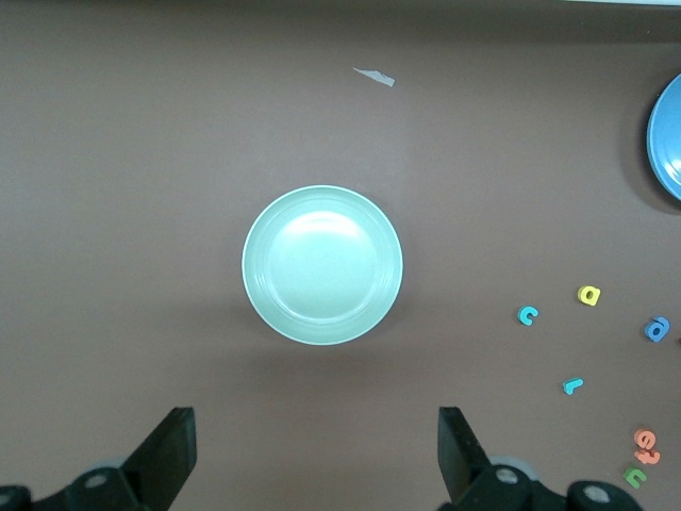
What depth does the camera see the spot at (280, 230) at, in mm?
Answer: The camera is 518mm from the spot at (280, 230).
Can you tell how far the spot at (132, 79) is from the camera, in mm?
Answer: I'd estimate 505mm.
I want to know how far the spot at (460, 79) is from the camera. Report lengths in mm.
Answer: 529mm from the camera.
